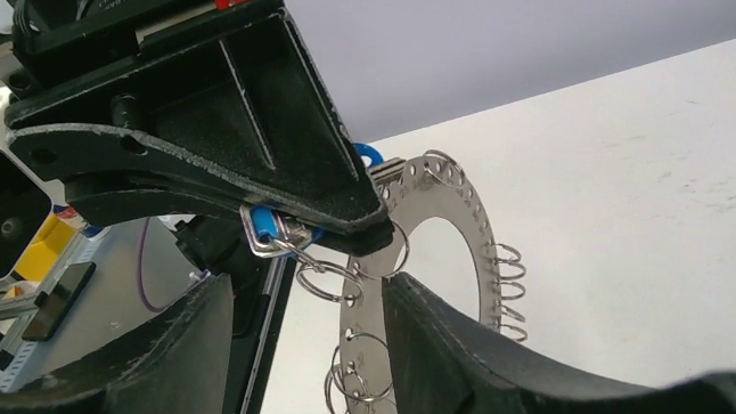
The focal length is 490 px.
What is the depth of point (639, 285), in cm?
44.7
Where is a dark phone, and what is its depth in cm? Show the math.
Location: (57, 302)
Endpoints: (34, 340), (83, 263)
Span in the image = √((83 − 34)² + (340 − 263)²) = 91 px
Physical span ≈ 16.0 cm
Distance = focal length × physical span ÷ span in the image = 490 × 16.0 ÷ 91 = 86.2 cm
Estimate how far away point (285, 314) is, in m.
0.623
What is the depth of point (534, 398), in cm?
5.1
